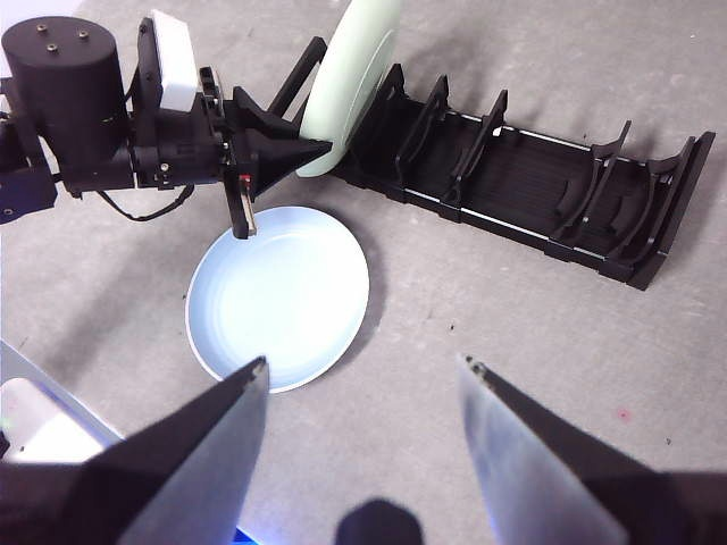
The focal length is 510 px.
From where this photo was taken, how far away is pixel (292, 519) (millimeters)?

Its depth is about 462 millimeters.

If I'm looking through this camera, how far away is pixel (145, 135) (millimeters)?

363 millimeters.

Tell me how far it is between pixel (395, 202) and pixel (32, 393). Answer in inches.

Just about 18.2 inches.

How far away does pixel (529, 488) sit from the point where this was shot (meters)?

Close to 0.092 meters.

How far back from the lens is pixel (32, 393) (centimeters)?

Looks like 58.0 centimeters.

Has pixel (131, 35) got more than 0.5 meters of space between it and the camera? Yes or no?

yes

